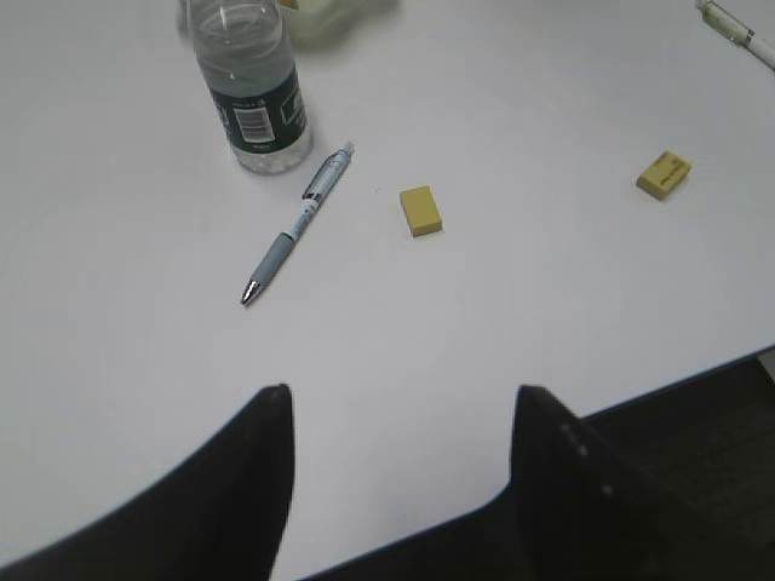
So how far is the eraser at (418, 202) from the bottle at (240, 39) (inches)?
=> Approximately 5.9 inches.
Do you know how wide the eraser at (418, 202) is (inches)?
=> Approximately 0.9 inches.
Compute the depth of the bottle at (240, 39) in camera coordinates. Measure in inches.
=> Approximately 13.9 inches.
